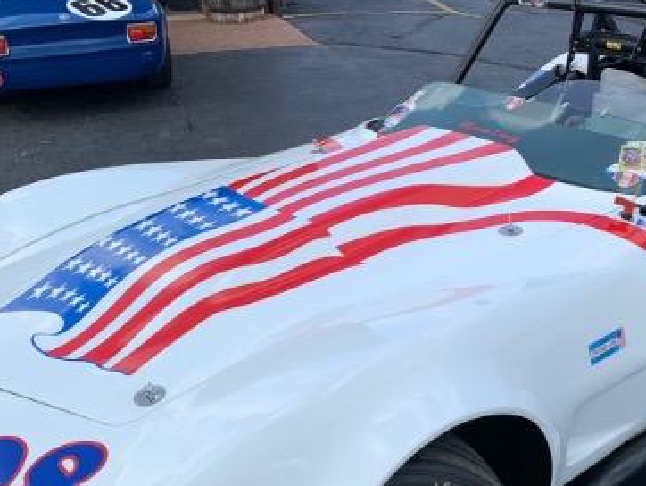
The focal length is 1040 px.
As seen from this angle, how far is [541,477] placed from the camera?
2.64 metres

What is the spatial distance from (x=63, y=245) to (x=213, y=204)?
0.46 metres

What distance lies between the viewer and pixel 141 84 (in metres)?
9.77

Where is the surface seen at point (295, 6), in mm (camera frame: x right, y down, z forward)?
(-351, -3176, 14520)

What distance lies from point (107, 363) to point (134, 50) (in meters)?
6.79

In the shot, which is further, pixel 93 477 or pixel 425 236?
pixel 425 236

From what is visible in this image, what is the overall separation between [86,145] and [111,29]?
126cm

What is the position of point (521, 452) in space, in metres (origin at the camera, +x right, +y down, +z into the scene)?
(0.52, 0.54, 2.63)

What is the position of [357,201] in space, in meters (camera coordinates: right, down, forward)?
(0.10, -0.12, 3.08)

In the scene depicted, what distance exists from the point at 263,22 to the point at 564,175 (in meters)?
10.4

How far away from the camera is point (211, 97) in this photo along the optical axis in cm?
937

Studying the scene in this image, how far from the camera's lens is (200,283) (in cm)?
269

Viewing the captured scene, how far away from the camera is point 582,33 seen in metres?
4.35

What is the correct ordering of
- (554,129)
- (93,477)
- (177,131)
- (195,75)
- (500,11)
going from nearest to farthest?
(93,477) → (554,129) → (500,11) → (177,131) → (195,75)

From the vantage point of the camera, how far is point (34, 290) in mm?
2897

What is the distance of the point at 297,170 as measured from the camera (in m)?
3.43

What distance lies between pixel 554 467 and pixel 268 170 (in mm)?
1446

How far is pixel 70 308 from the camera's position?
274 cm

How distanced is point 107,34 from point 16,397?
6.74m

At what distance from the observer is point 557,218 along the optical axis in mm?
2903

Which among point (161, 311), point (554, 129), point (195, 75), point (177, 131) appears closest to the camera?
point (161, 311)

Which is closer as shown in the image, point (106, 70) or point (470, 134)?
point (470, 134)

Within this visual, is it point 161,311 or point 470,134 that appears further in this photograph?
point 470,134
